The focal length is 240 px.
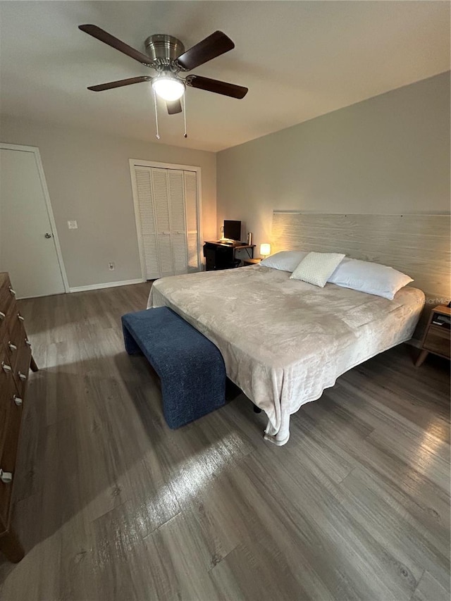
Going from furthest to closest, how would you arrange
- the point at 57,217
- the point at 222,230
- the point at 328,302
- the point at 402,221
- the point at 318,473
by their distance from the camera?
1. the point at 222,230
2. the point at 57,217
3. the point at 402,221
4. the point at 328,302
5. the point at 318,473

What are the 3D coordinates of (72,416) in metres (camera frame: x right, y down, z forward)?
(-1.06, 0.81, 1.70)

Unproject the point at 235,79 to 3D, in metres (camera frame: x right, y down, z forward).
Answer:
(0.09, -1.98, 2.18)

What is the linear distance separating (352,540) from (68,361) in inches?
95.8

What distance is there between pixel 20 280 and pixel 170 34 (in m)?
3.74

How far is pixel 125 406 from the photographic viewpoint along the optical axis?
1.79 meters

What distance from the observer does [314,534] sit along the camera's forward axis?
1.09 meters

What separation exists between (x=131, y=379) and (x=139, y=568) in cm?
125

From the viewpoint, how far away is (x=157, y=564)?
100cm

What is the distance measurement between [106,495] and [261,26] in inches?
112

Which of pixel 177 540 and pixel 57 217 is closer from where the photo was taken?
pixel 177 540

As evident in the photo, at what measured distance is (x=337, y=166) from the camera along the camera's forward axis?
2.96m

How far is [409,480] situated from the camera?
4.29 feet

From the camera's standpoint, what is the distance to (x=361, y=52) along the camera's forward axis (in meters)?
1.76

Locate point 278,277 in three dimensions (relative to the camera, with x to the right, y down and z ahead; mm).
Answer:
(626, -274, 2865)

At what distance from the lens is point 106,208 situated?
13.3 ft

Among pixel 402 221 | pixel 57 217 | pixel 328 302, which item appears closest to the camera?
pixel 328 302

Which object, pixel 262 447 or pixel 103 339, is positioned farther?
pixel 103 339

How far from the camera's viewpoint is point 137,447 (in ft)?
4.86

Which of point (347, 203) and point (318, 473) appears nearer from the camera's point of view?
point (318, 473)

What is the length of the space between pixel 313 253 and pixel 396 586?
2.61m

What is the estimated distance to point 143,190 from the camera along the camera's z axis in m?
4.31

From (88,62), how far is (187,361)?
2.43m
